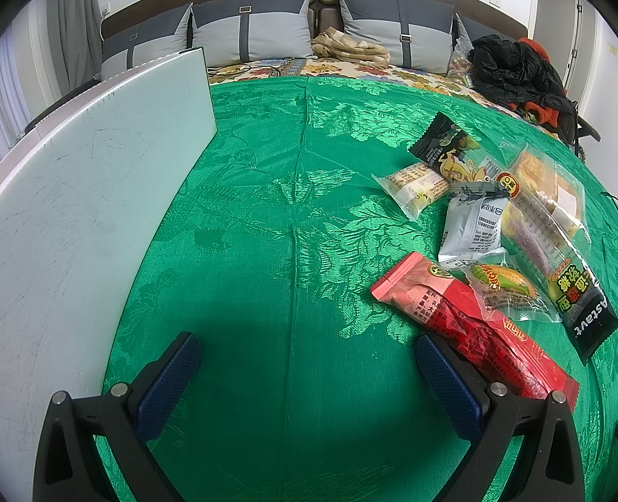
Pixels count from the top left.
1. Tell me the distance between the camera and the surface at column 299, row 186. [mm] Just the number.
174
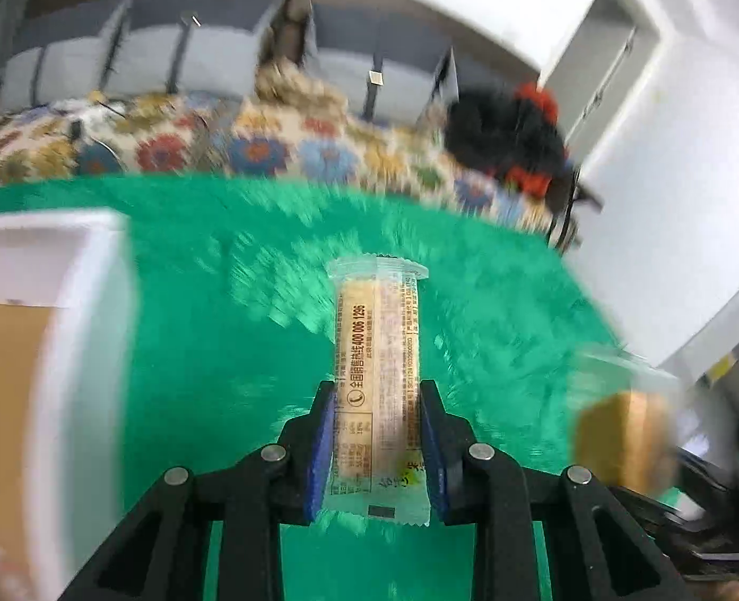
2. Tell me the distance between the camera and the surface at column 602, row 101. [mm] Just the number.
1571
